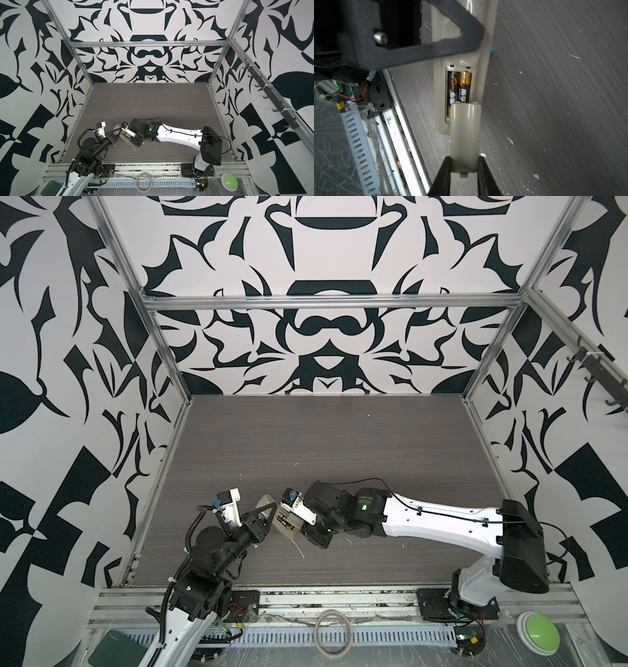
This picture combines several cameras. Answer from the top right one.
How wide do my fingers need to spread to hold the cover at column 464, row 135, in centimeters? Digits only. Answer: 2.2
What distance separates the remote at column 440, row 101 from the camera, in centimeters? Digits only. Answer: 10.5
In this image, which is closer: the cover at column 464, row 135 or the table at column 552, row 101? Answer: cover
